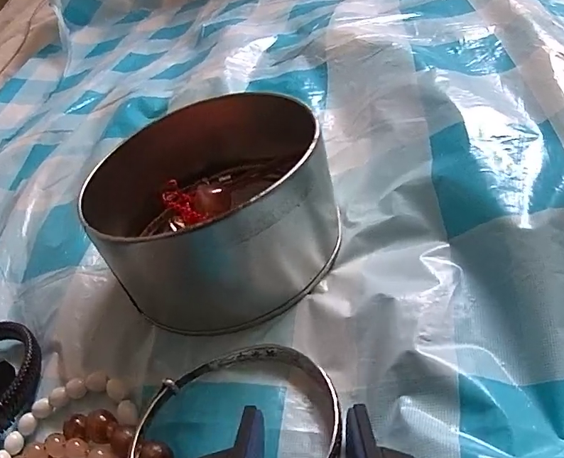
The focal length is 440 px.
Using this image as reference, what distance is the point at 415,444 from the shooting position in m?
0.096

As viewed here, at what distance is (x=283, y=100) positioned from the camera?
181 mm

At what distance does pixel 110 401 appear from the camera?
0.144m

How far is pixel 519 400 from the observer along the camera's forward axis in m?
0.103

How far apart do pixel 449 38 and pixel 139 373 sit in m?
0.252

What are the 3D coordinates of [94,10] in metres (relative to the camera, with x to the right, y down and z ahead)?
(-0.321, -0.395, 0.644)

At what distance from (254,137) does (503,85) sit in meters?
0.123

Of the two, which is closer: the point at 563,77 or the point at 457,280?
the point at 457,280

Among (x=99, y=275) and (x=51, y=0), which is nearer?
(x=99, y=275)

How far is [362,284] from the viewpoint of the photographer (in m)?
0.151

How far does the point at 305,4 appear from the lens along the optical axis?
1.461 feet

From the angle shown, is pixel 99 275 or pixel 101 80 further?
pixel 101 80

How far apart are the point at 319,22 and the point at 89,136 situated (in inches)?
8.13

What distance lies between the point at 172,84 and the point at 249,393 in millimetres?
279

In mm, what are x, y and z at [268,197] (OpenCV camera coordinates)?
(-4, -10, 131)

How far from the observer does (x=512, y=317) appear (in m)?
0.120

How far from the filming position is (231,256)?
137 mm
